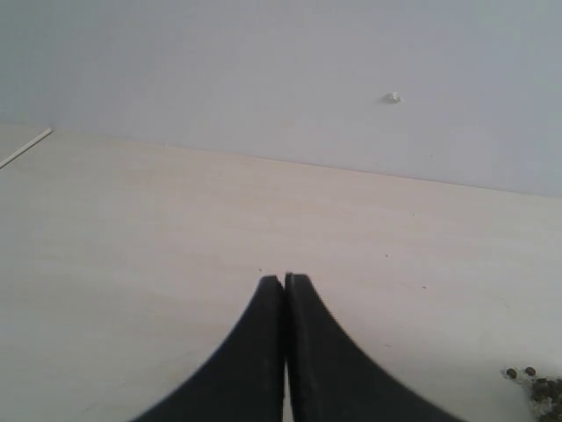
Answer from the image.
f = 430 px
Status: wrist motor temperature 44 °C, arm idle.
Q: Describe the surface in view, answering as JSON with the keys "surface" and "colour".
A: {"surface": "flat, table-like surface", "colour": "pale beige"}
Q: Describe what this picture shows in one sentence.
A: A black gripper points out over a mostly bare, pale surface, with some small dark round items at the lower right and a thin pale strip at the left edge.
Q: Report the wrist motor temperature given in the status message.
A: 44 °C
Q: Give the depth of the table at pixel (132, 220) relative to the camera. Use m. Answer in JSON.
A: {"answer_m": 0.503}
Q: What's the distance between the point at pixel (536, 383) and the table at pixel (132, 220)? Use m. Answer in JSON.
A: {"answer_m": 0.430}
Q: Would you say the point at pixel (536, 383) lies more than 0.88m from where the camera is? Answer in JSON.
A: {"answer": false}
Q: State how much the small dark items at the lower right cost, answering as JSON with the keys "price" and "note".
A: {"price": null, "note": "The price can't be told from the photo."}
